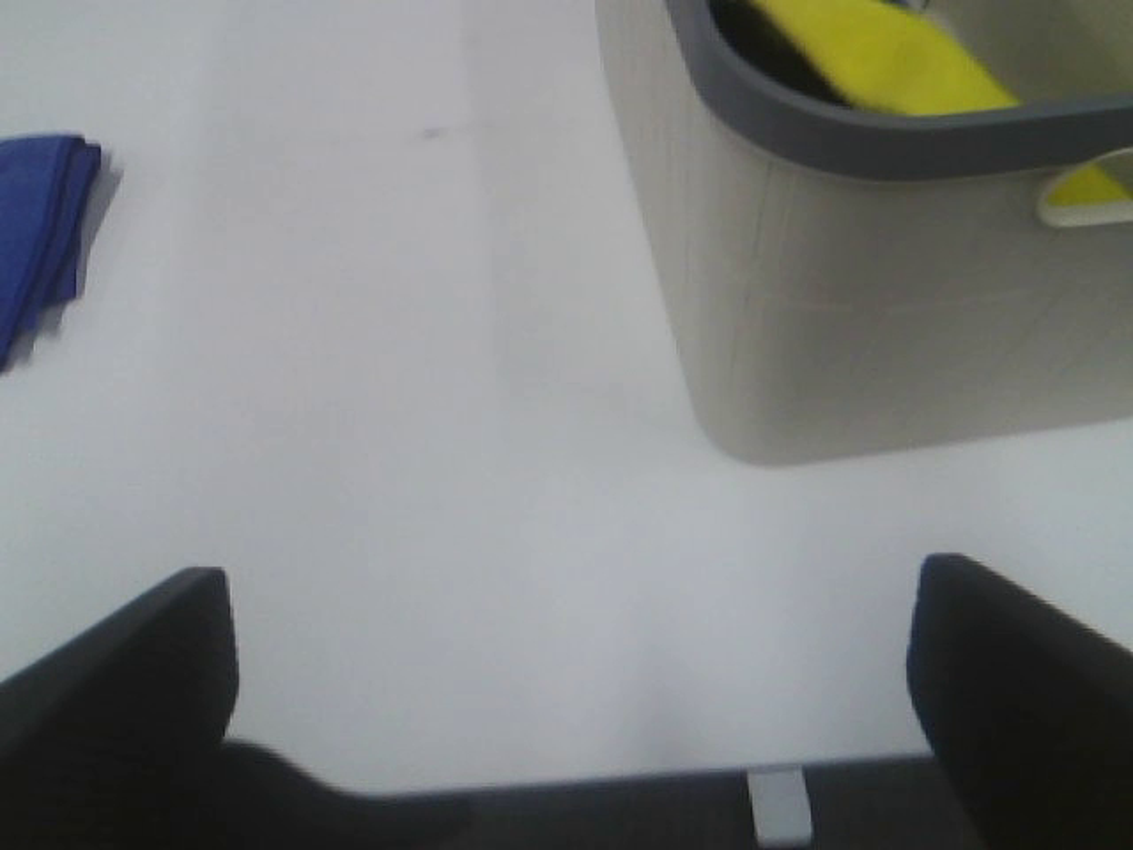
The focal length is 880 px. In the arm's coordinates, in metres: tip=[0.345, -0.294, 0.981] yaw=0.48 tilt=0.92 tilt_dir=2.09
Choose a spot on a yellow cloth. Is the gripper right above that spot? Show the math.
Yellow cloth: at (866, 54)
Going straight down, the gripper lands at: (586, 827)
Error right in the image ~ 0.109 m
Error up in the image ~ 0.243 m
Image right, in the arm's axes = (cos(yaw), sin(yaw)) = (cos(0.48), sin(0.48)) = (0.887, 0.462)
Image up, in the arm's axes = (-sin(yaw), cos(yaw)) = (-0.462, 0.887)
Move = error right * image right + error up * image up = 0.109 * (0.887, 0.462) + 0.243 * (-0.462, 0.887) = (-0.016, 0.266) m
Target = tip + move = (0.345, -0.294) + (-0.016, 0.266) = (0.329, -0.028) m
Distance to move = sqrt((-0.016)**2 + 0.266**2) = 0.266 m
Lined up (within 0.02 m)? 0.266 >= 0.02, so no
